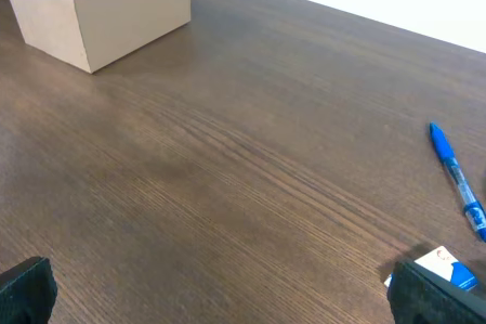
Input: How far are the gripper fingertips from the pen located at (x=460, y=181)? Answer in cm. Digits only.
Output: 30.3
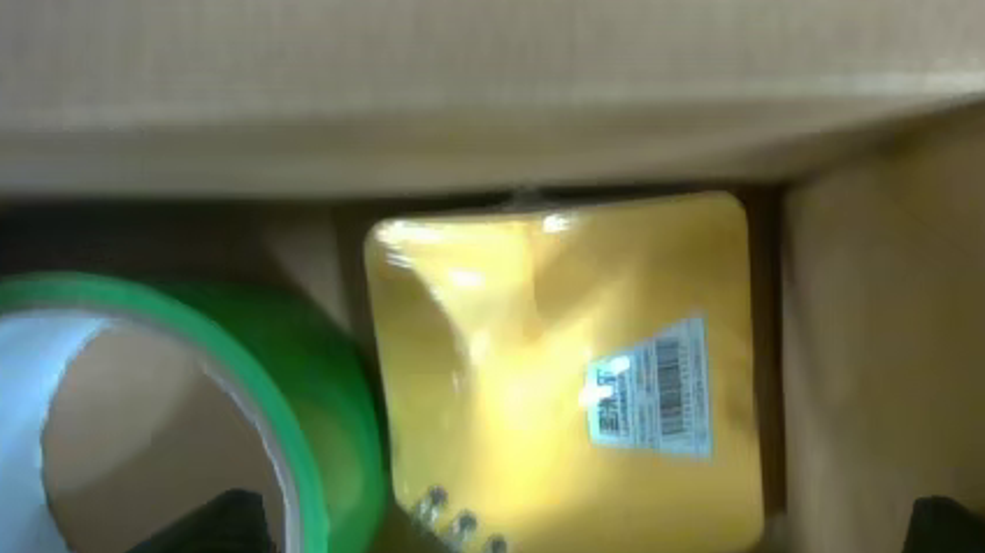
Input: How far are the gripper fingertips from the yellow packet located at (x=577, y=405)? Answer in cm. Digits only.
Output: 6.1
